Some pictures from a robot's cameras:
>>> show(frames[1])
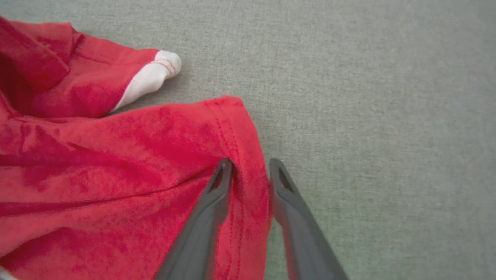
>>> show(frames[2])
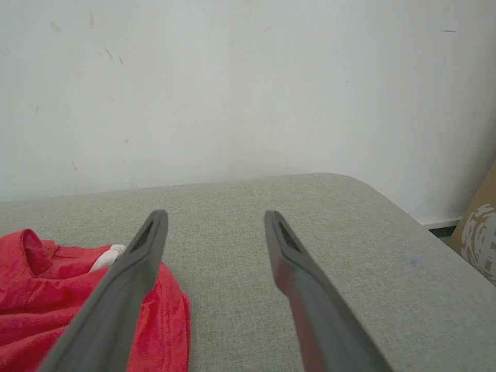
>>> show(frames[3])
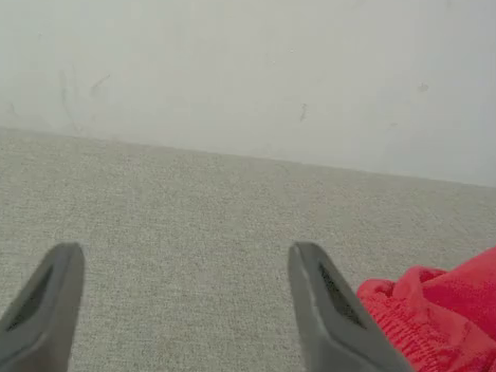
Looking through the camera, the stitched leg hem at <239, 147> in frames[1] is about 11.2 cm away.
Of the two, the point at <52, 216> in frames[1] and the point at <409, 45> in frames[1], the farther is the point at <409, 45> in frames[1].
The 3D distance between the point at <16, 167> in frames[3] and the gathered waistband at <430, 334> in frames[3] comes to 28.4 cm.
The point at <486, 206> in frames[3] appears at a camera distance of 44.3 cm.
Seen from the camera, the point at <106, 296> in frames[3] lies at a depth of 24.9 cm.
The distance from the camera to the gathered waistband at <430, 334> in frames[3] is 23.1 cm.
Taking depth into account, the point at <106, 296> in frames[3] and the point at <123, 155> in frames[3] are 18.8 cm apart.
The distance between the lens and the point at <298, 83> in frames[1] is 15.5 cm.
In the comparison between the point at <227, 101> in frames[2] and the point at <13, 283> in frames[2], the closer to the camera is the point at <13, 283> in frames[2].
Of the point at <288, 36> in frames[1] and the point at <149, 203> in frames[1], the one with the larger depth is the point at <288, 36> in frames[1].
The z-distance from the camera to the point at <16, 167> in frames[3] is 35.3 cm.
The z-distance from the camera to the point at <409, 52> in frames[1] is 16.4 cm.
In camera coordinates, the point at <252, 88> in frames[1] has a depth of 15.3 cm.
